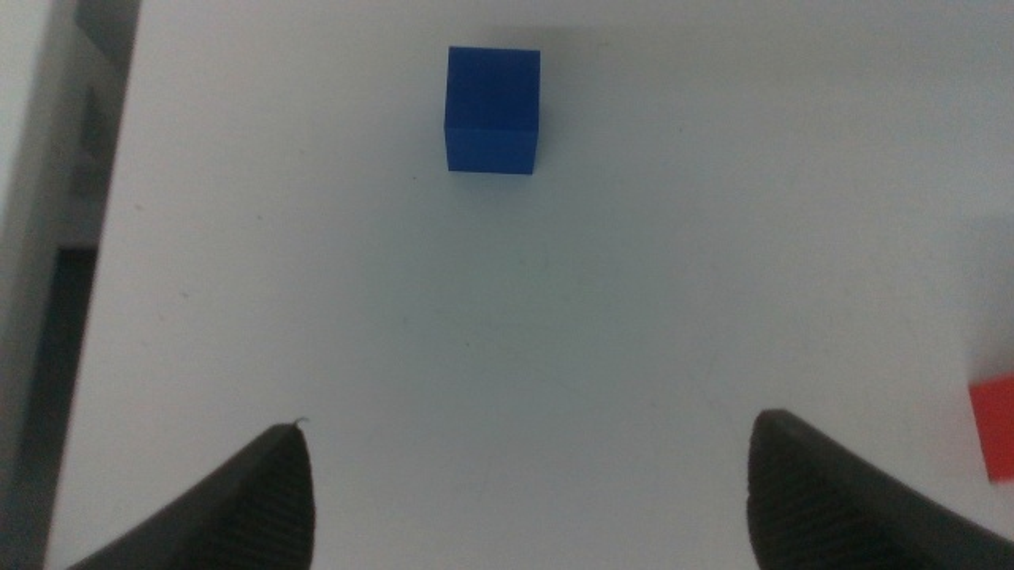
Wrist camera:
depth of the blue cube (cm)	37.3
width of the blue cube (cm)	4.8
